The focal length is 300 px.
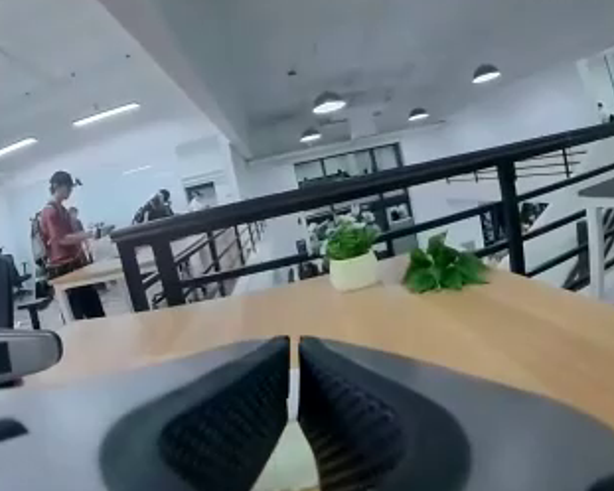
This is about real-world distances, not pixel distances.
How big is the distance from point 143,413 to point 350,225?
0.69m

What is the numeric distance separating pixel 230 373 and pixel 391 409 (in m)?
0.05

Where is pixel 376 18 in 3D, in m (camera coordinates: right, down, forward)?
(1.046, -3.239, 3.491)

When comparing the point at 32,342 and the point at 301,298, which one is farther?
the point at 301,298

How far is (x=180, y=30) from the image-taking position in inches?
67.84

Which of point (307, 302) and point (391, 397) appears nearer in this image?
point (391, 397)

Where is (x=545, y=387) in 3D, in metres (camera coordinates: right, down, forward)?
(0.264, 0.169, 0.277)

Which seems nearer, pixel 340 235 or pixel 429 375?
pixel 429 375

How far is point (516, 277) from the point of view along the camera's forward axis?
1.826ft

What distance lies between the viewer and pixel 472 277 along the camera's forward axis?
1.935ft

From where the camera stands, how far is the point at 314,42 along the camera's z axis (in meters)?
3.90

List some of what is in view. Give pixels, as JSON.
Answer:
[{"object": "pack", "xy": [285, 462]}]

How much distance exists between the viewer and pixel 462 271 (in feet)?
1.97

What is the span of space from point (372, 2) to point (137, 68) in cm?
372.1

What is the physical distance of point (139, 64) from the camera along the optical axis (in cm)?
370.7

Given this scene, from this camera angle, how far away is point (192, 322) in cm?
71.8

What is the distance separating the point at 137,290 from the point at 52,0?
3.60 m

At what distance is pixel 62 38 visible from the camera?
2596 mm
